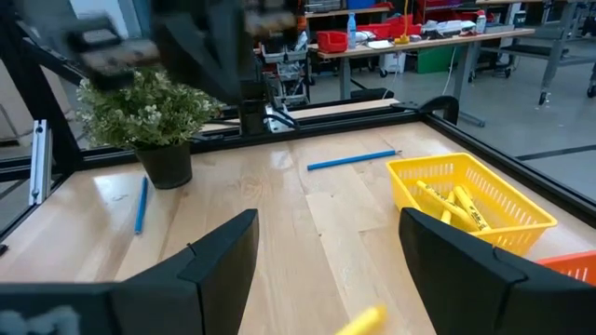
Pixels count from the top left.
From the point of view of a person staring straight into this camera, is the yellow pencil at (452,207) toward their right or left?
left
If I put my fingers on the right side of the blue pencil at (350,159), from the camera's view, are they between the blue pencil at (350,159) and the yellow pencil at (452,207)?
yes
